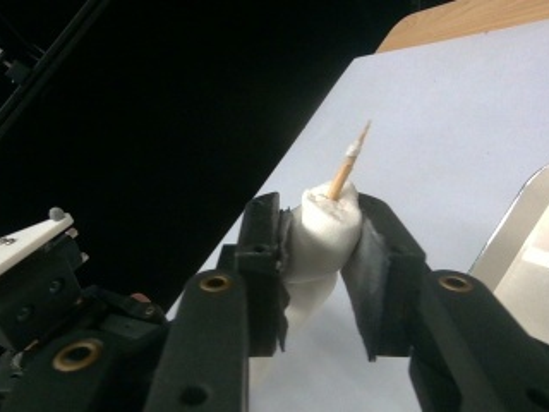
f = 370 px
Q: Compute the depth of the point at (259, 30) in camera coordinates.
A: around 107.7 centimeters
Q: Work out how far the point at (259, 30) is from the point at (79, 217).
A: around 72.4 centimeters
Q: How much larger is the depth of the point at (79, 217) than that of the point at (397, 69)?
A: around 55.8 centimeters
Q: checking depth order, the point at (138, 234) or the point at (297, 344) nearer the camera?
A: the point at (297, 344)
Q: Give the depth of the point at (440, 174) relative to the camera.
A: around 29.3 centimeters
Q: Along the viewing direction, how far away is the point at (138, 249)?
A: around 106.3 centimeters
